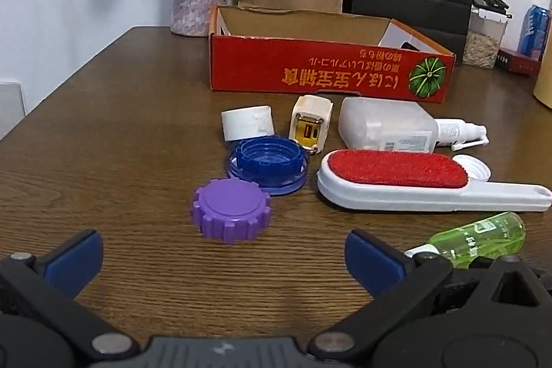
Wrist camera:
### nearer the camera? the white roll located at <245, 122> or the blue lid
the blue lid

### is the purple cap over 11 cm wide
no

